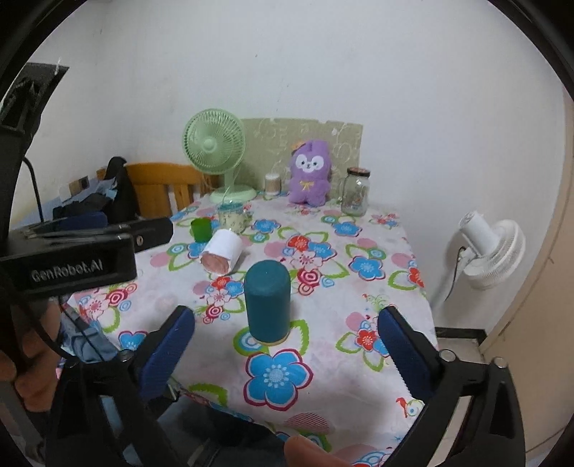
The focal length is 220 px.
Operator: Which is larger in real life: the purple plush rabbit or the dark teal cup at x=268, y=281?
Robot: the purple plush rabbit
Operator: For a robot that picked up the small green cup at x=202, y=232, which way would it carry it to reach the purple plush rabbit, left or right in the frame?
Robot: right
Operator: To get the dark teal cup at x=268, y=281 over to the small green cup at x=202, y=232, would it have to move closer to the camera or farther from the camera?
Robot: farther
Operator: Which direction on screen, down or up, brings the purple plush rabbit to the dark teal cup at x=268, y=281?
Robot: down
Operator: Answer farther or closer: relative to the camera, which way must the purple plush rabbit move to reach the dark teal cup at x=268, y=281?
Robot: closer
